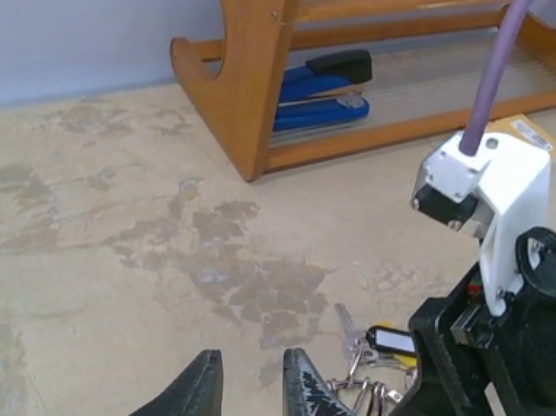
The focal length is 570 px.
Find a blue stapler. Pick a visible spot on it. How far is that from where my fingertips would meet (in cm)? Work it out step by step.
Where the fingertips would meet: at (252, 362), depth ≈ 14.8 cm
Blue stapler: at (345, 69), depth ≈ 53.8 cm
Ahead = object depth − fingertip depth = 53.8 − 14.8 = 39.0 cm
Right of the fingertips ≈ 6.7 cm
Down from the fingertips ≈ -21.3 cm
Total distance = √(ahead² + right² + down²) = √(39.0² + 6.7² + (-21.3)²) = 44.9 cm
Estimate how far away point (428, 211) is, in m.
0.252
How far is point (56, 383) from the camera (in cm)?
35.6
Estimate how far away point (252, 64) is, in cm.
43.2
